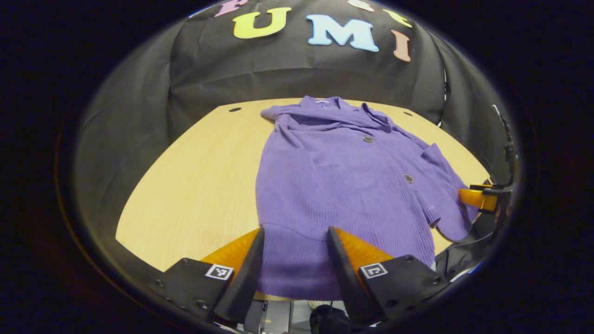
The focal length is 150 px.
**which is deeper pixel (x=242, y=90) or pixel (x=306, y=218)**
Pixel (x=242, y=90).

**The wooden table at pixel (x=199, y=185) — depth? Report lengths in meters. Answer 'not visible' if you can't see it.**
0.226 m.

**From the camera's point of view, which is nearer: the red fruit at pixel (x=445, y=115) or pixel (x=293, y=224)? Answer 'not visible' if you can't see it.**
not visible

**Could you figure out which of pixel (x=340, y=69) and the purple knit cardigan at pixel (x=343, y=176) is farther away? Answer 'not visible' if you can't see it.**
Pixel (x=340, y=69).

